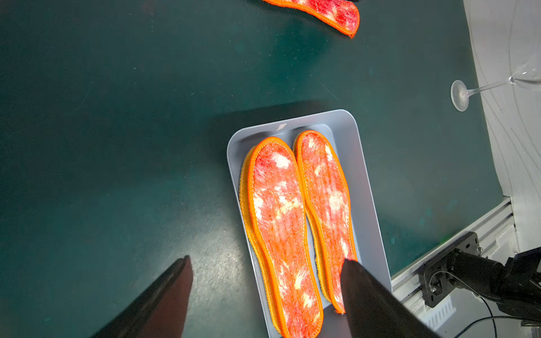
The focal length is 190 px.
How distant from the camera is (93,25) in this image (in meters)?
0.192

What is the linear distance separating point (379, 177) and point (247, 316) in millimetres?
284

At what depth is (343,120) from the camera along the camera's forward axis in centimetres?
26.9

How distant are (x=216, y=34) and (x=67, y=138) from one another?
0.625 ft

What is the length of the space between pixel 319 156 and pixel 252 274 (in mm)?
168

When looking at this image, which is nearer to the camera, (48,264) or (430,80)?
(48,264)

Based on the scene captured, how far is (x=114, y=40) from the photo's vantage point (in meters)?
0.198

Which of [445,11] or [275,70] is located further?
[445,11]

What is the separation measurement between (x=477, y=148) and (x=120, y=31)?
0.720m

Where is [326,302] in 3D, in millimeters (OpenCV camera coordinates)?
(85, 187, 273)

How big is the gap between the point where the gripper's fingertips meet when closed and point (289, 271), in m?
0.153

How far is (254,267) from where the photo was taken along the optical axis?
0.238 m

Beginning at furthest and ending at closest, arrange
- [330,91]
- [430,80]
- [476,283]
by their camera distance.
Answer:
[430,80] → [476,283] → [330,91]

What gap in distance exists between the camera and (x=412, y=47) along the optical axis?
38.6 cm

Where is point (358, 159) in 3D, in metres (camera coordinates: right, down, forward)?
(0.128, -0.006, 0.268)

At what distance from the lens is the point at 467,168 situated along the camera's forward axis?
43.5 centimetres

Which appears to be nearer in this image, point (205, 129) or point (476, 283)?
point (205, 129)

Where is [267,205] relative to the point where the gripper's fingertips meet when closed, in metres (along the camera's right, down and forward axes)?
(0.000, -0.006, 0.123)

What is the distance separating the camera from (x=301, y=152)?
0.817 ft

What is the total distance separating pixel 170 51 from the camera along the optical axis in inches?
8.56

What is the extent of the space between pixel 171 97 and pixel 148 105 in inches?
1.00

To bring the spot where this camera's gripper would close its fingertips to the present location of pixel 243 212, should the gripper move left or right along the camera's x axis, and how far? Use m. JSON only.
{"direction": "left", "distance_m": 0.028}

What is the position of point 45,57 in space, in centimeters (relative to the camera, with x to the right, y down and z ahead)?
(-20.9, -9.4, 17.7)

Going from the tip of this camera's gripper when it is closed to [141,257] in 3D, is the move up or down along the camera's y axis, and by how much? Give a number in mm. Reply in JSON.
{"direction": "down", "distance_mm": 40}

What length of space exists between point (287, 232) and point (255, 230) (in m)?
0.043

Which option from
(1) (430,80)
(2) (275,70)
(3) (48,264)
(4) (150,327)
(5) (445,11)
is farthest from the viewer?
(5) (445,11)

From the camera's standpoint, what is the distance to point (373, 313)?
68 mm
